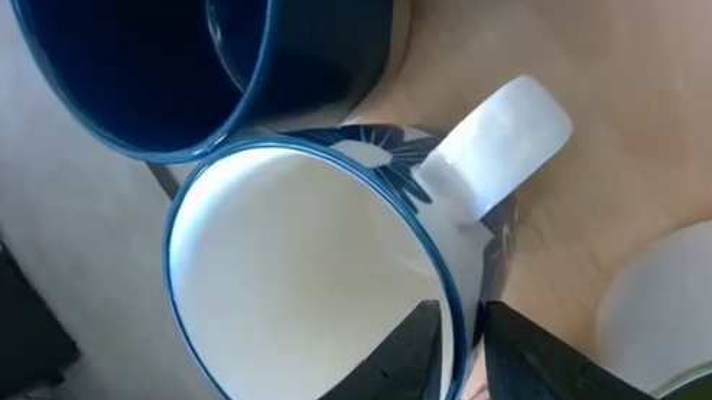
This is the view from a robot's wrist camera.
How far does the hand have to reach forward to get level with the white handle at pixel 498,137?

0.005 metres.

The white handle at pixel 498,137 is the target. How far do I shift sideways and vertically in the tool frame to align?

Right 0.007 metres / up 0.041 metres.

